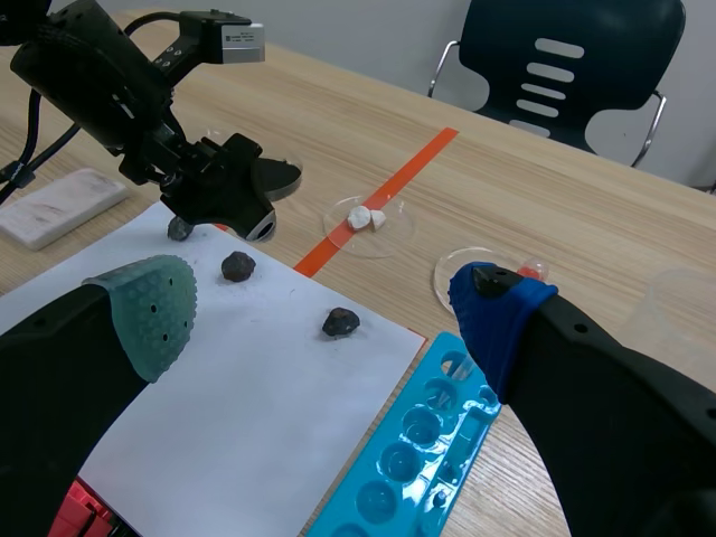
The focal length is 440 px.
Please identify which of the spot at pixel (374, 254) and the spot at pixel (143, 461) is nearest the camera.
The spot at pixel (143, 461) is in front.
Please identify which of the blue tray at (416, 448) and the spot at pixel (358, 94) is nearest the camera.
The blue tray at (416, 448) is in front.
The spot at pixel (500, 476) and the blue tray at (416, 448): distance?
62 mm or so.
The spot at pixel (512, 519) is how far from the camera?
Close to 268 mm.
